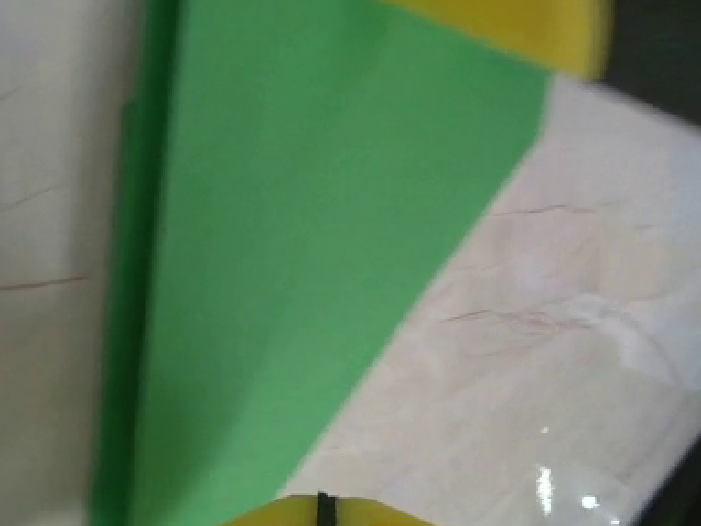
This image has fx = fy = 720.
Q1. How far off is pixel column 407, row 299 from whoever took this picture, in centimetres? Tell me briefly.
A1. Seen from the camera, pixel column 407, row 299 lies at a depth of 14.0 cm.

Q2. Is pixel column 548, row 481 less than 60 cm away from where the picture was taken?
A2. Yes.

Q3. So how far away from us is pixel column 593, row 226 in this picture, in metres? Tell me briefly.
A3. Seen from the camera, pixel column 593, row 226 lies at a depth of 0.195 m.

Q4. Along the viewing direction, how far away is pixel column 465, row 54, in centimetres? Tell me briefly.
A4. In this image, the depth of pixel column 465, row 54 is roughly 13.1 cm.

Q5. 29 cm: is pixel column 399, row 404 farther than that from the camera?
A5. No.

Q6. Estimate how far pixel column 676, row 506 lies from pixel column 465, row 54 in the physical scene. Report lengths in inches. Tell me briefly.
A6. Taking depth into account, pixel column 465, row 54 and pixel column 676, row 506 are 10.8 in apart.

